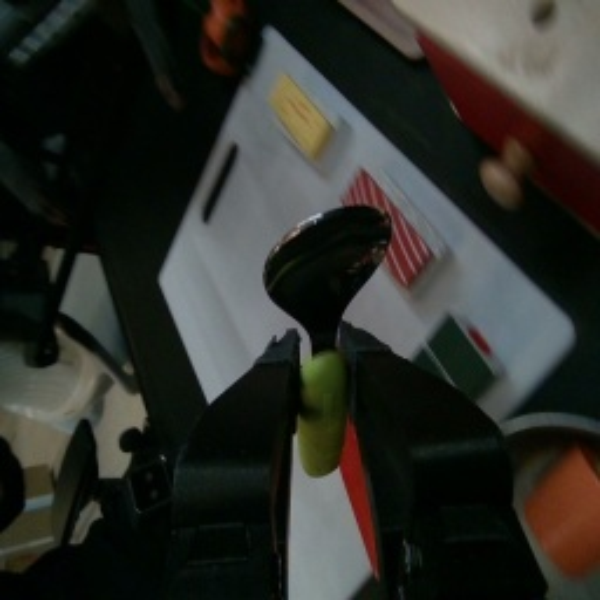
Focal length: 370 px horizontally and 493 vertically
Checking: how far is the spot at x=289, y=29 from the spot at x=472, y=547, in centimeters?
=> 39 cm
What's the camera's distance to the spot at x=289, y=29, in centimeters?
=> 37 cm
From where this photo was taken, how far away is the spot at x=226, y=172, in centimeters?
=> 41 cm
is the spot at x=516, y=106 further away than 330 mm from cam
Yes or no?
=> No
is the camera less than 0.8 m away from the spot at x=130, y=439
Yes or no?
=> Yes
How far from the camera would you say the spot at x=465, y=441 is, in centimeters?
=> 7 cm
